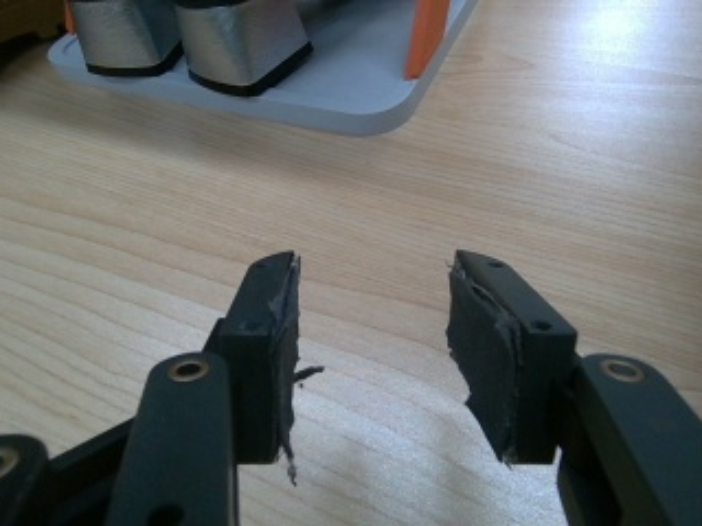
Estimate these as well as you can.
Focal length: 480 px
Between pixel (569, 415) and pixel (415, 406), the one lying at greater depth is pixel (415, 406).
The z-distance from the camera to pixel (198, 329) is 17.1 cm.
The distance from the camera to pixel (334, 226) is 19.2 cm.
